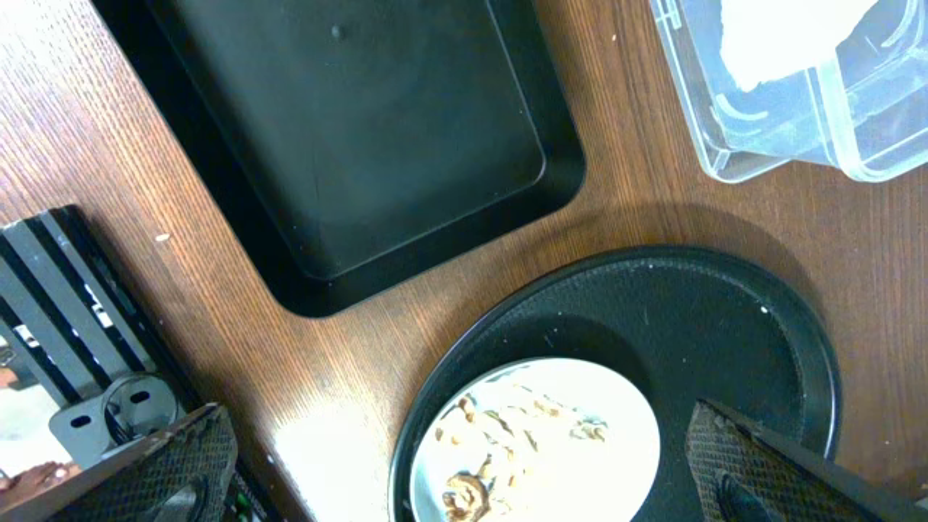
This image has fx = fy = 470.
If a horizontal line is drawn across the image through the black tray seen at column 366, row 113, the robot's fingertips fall below it.
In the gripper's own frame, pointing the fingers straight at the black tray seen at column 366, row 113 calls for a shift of 6 cm left and 3 cm up.
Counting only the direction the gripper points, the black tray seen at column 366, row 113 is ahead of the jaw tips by 21 cm.
